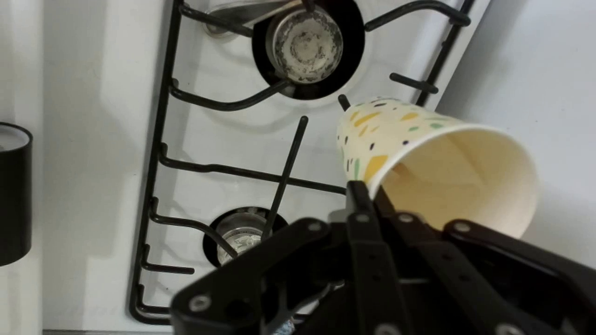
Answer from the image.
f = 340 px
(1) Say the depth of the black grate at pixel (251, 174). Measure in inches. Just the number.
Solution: 12.9
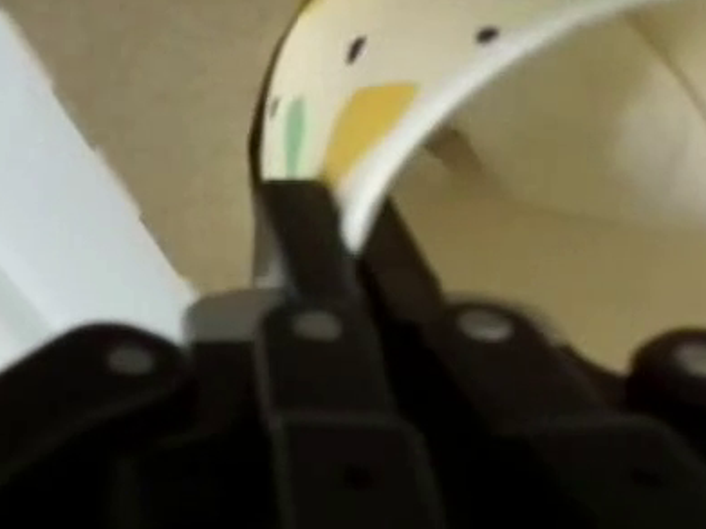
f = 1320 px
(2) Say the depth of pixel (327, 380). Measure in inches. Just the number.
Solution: 4.8
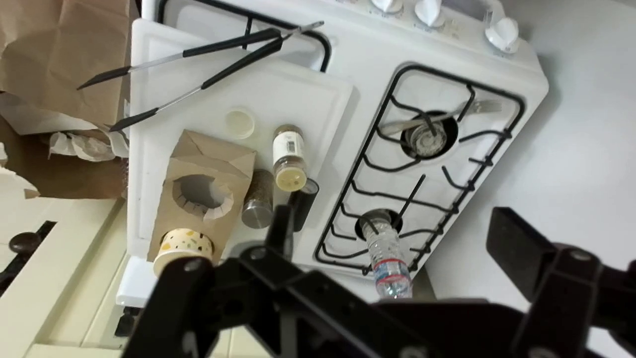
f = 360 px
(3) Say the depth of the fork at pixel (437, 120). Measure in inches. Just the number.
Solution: 23.7
